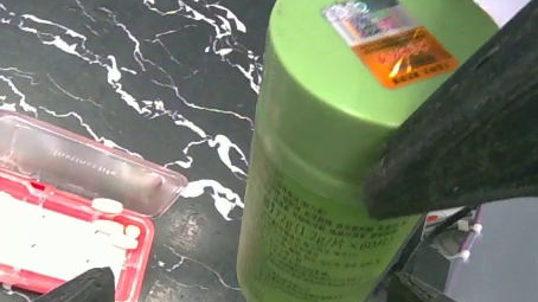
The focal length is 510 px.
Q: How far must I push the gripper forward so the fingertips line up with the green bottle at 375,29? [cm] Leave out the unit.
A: 1.2
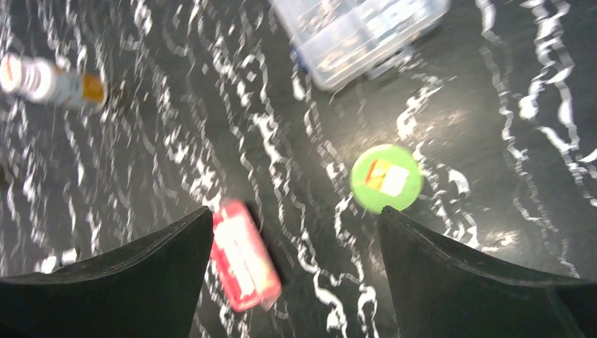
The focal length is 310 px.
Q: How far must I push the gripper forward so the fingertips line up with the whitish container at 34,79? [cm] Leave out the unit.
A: 24.5
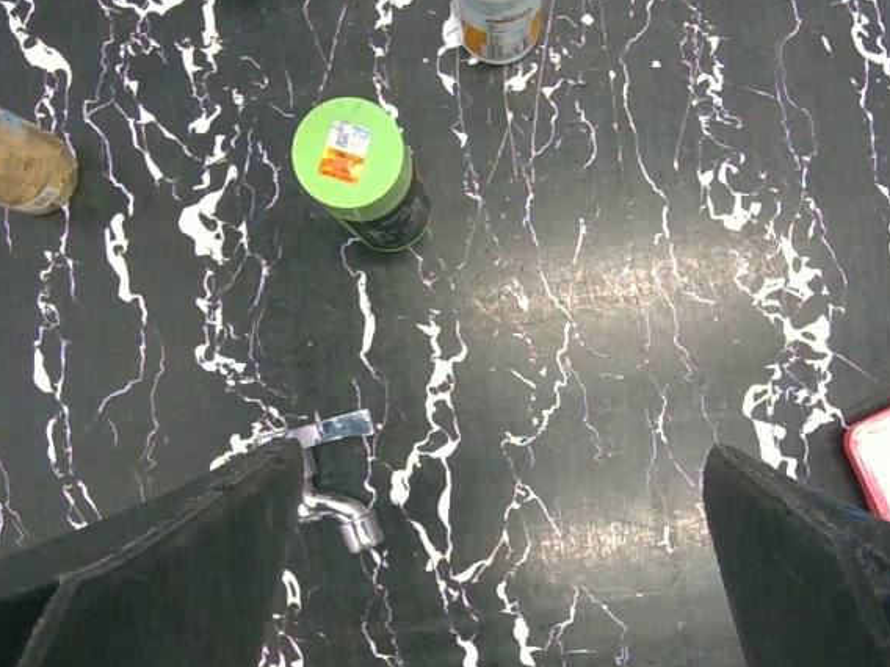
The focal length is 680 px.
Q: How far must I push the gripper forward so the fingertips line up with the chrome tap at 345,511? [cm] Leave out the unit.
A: 10.6
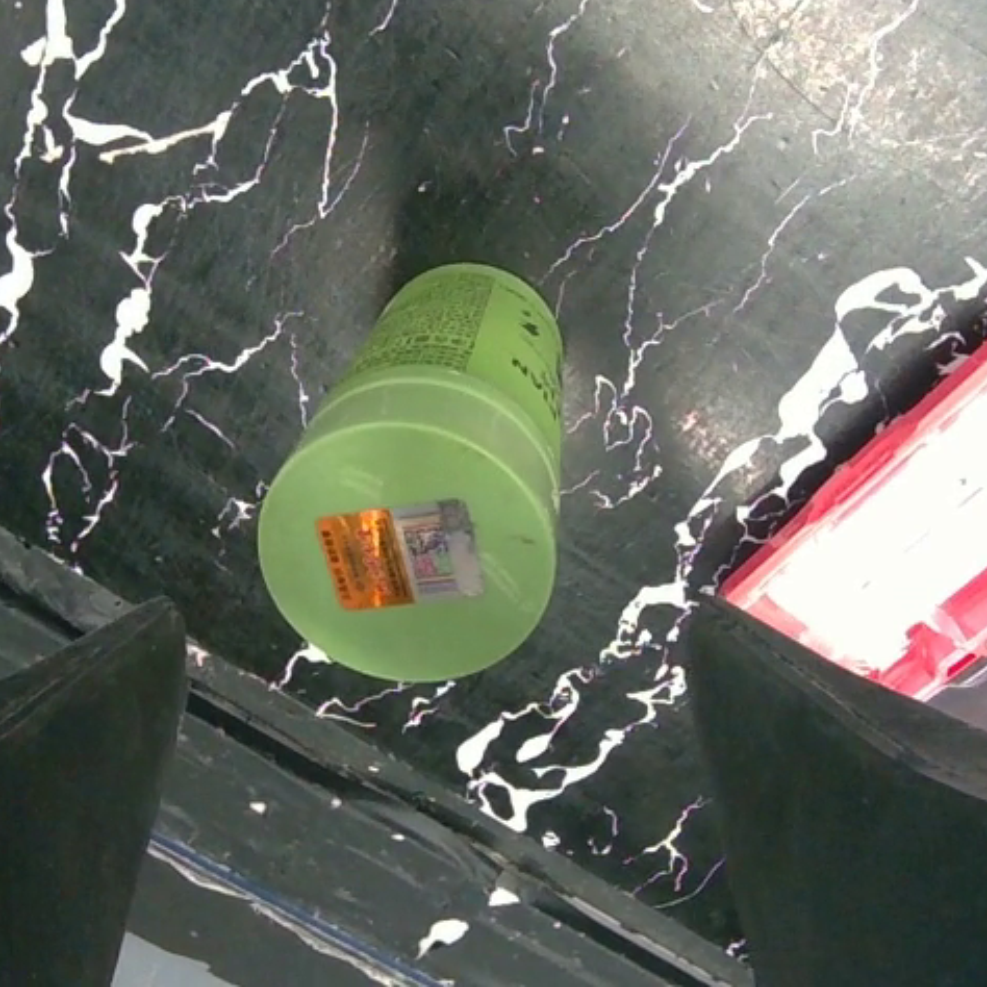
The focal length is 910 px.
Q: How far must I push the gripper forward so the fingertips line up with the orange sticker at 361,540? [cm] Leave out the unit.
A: 0.7
